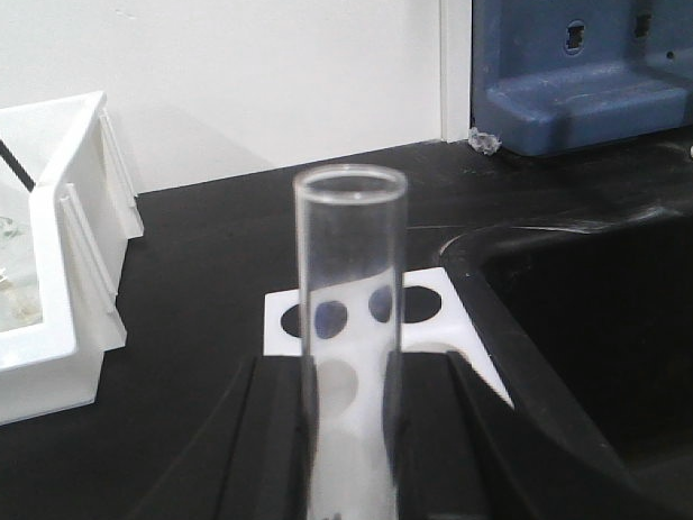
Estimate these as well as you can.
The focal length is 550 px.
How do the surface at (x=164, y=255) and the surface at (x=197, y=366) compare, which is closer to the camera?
The surface at (x=197, y=366)

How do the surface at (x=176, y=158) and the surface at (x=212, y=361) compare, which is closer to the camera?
The surface at (x=212, y=361)

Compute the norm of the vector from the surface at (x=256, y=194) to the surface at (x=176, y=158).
About 9.0 centimetres

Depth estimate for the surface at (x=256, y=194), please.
About 50.3 centimetres

